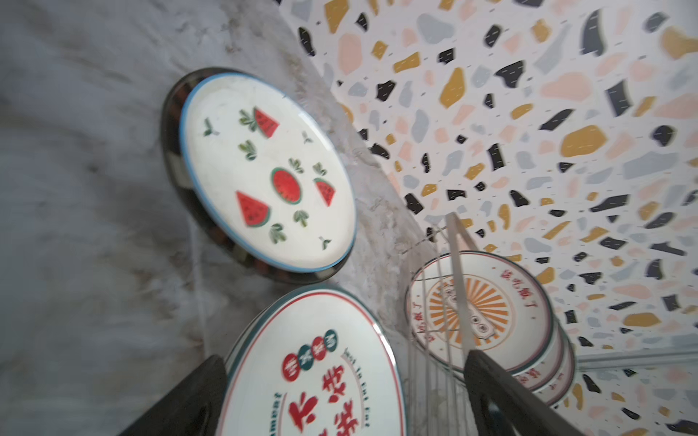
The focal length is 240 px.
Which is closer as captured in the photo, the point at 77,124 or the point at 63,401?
the point at 63,401

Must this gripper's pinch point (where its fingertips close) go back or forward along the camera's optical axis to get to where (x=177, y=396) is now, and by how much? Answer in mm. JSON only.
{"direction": "back", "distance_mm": 22}

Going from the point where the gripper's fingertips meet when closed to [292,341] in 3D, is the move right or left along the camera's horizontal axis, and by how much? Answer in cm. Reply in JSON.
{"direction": "left", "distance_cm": 4.1}

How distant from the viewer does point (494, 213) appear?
57.7 centimetres

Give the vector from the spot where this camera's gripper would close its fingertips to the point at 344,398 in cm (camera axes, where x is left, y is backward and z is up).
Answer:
(-0.1, -12.7, -9.2)

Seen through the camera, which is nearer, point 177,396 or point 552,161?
point 177,396

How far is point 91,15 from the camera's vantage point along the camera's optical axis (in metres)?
0.19

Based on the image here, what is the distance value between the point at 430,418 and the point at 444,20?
1.925 ft

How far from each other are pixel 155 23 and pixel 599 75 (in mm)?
620

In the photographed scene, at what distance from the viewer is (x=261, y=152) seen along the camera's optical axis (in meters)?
0.25

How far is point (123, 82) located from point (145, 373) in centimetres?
20.1

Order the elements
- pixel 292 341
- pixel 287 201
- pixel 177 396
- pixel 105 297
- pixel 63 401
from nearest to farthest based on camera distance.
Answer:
pixel 177 396 < pixel 63 401 < pixel 105 297 < pixel 292 341 < pixel 287 201

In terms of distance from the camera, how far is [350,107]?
53.0cm

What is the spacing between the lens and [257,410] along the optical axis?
0.524 ft

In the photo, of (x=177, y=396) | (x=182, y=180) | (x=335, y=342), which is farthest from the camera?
(x=335, y=342)

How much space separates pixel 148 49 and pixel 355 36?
36.2 centimetres

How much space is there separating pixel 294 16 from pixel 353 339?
0.54m

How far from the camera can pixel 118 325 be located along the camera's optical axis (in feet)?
0.47

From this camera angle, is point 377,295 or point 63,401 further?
point 377,295

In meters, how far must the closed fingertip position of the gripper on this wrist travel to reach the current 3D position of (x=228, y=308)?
0.13

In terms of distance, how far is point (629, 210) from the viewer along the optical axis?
493mm

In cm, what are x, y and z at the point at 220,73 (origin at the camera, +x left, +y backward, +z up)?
(11.7, -22.9, 13.7)

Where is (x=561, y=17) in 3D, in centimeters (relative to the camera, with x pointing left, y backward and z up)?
(-33.2, -37.6, 30.5)

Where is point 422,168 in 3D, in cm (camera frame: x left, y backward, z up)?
(-18.0, -56.3, 13.2)

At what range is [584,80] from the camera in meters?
0.41

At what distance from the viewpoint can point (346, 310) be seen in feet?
0.80

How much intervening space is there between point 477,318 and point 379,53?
0.46 meters
